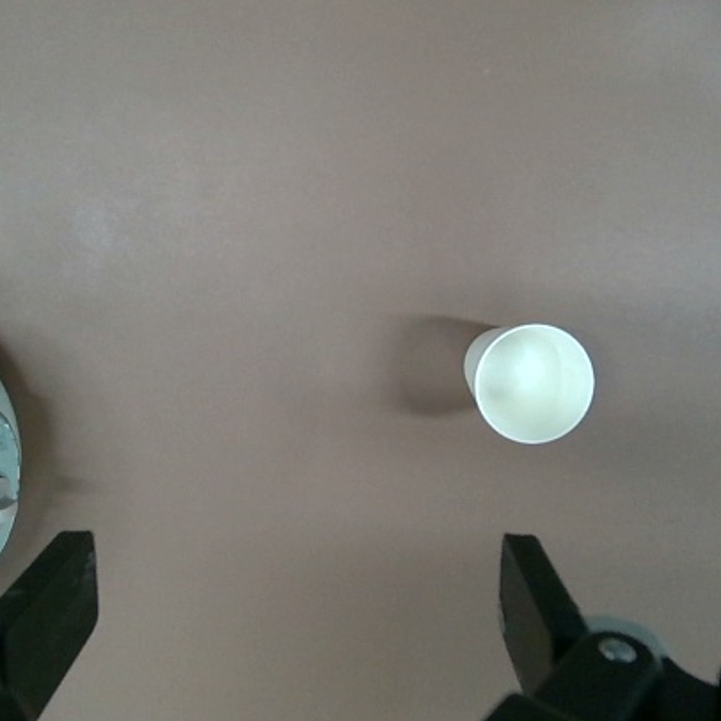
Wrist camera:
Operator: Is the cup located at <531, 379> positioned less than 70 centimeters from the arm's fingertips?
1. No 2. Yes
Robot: 2
